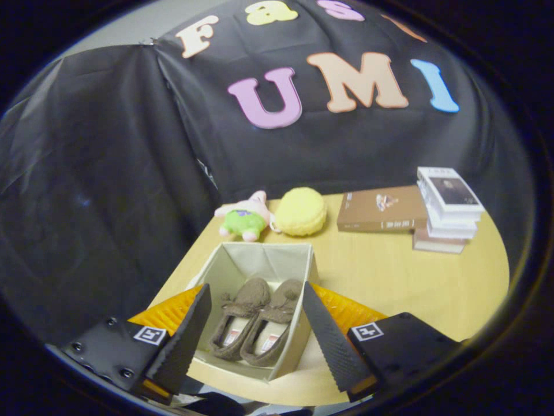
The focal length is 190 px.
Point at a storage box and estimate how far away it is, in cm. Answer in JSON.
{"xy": [240, 260], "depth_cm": 41.0}
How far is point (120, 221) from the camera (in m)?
0.553
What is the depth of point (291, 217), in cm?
53.6
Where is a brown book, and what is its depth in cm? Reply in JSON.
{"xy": [382, 210], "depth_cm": 46.5}
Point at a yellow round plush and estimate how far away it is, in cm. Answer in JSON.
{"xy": [302, 207], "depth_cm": 53.5}
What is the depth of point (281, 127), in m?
0.744
